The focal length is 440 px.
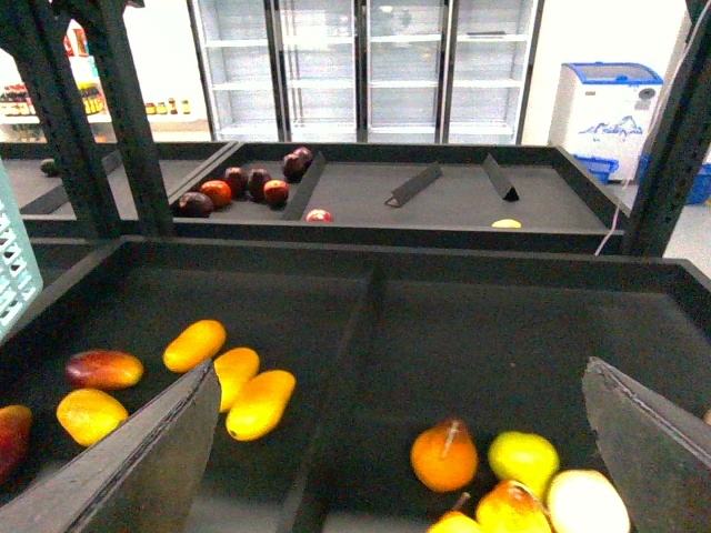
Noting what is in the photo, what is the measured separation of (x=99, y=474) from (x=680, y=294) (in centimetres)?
101.0

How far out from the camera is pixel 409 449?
0.595 meters

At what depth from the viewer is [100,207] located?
3.247ft

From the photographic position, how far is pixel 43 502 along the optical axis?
61mm

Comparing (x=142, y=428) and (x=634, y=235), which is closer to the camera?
(x=142, y=428)

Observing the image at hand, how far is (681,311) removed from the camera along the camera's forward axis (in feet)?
2.680

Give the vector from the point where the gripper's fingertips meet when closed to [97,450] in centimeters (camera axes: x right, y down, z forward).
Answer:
(-4.8, 0.5, -3.2)

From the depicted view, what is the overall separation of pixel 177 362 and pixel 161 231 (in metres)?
0.439

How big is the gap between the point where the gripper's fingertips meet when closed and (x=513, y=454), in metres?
0.500

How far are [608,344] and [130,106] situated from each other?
100.4 centimetres

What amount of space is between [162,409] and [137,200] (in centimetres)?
102.9

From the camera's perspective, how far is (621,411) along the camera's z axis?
0.085 m

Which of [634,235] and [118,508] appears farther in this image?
[634,235]

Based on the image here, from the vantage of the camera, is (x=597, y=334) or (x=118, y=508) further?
(x=597, y=334)

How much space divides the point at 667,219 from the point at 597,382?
3.083ft

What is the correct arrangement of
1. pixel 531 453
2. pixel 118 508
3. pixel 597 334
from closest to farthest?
pixel 118 508, pixel 531 453, pixel 597 334

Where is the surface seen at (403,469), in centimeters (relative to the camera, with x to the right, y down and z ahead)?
(6.2, 25.5, 56.8)

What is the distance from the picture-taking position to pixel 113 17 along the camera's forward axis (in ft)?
2.640

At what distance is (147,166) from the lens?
0.951m

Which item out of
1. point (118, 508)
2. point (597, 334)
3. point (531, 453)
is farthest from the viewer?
point (597, 334)

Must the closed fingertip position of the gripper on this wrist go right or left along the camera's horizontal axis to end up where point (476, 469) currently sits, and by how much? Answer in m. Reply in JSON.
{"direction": "right", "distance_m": 0.143}

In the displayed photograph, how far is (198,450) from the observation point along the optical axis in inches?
3.46

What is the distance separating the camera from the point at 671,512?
75 millimetres

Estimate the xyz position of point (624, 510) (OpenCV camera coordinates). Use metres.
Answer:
(0.052, 0.046, 0.085)

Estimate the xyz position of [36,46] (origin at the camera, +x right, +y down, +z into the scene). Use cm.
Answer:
(-57.1, -40.4, 78.3)

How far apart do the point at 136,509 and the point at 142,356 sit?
0.766m

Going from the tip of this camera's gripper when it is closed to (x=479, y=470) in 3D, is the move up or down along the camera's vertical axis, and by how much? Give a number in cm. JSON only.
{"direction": "down", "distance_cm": 22.8}
